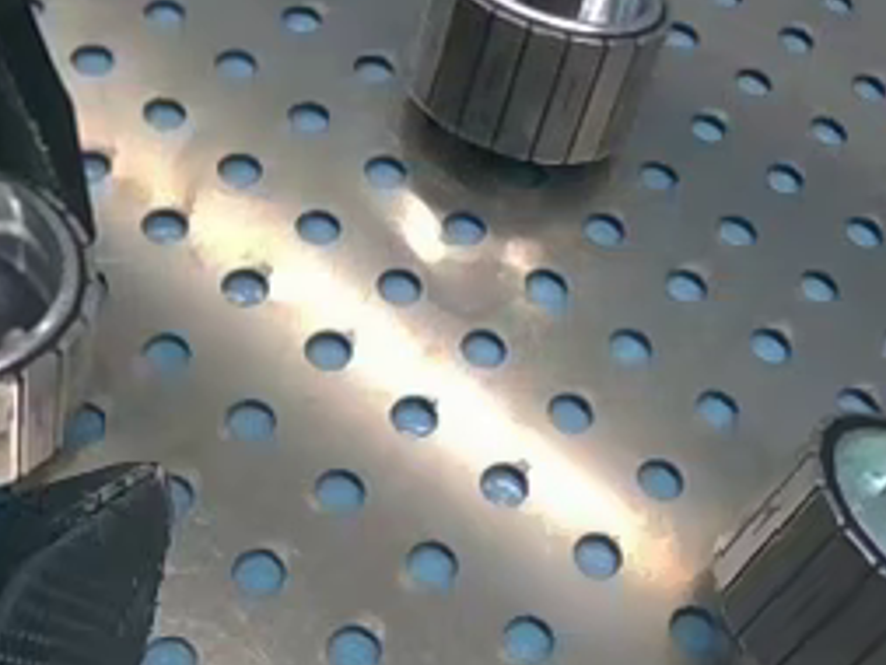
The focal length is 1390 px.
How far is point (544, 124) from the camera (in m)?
0.219
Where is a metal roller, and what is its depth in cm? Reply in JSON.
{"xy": [541, 36], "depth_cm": 20.8}
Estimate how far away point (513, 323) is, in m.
0.212
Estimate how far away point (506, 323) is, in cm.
21.1
